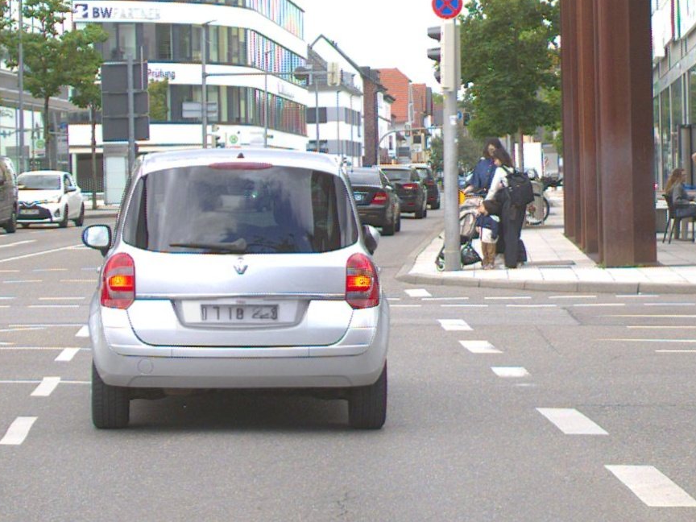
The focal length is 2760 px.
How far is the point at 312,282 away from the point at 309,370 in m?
0.46

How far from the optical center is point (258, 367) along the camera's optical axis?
47.8 ft

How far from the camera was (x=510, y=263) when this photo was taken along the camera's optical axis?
35.1m

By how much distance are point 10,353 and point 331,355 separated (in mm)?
6642

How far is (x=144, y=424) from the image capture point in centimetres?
1496

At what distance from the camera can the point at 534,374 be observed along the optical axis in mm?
19218

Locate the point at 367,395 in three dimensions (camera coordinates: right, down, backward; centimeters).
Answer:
(11, 73, -1515)

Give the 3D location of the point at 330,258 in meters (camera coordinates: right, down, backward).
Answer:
(-0.09, -0.01, -14.68)

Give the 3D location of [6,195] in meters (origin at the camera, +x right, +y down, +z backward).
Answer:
(-7.87, -1.50, -63.77)

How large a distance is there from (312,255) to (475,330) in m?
9.49

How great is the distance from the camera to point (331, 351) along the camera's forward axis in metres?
14.6

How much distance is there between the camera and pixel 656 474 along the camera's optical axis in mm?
13300

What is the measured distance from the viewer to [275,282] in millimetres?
14628

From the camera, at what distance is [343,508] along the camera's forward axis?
12.0 meters

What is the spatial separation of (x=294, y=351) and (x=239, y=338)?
296 millimetres

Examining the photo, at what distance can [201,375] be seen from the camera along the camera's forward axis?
14.6 metres
